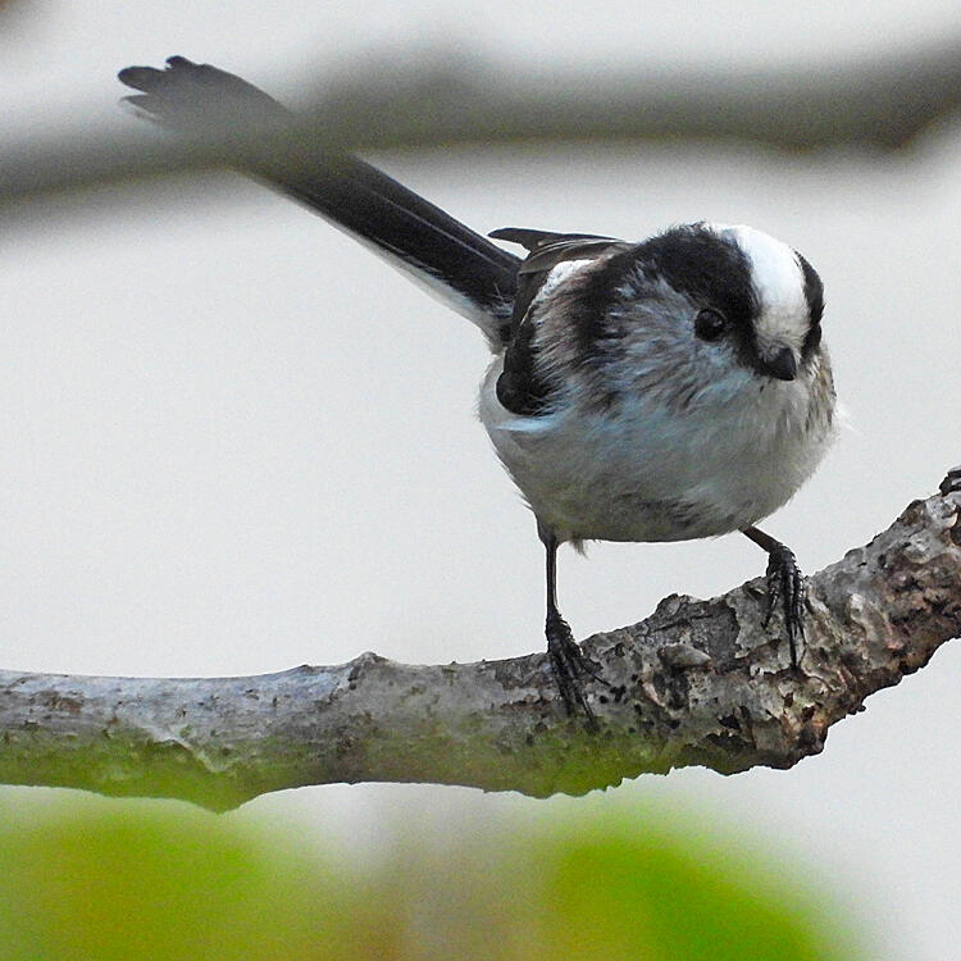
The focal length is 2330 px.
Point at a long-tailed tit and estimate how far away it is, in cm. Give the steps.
Location: (592, 354)
Endpoints: (131, 67), (792, 492)
Size in pixels = √((792 - 131)² + (492 - 67)²) = 786 px
True size ≈ 10.0 cm
Distance from the camera = focal length · true size / size in pixels = 2330 · 10.0 / 786 = 29.6 cm
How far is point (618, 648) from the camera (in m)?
0.274
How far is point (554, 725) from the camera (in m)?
0.269
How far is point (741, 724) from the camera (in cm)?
26.4
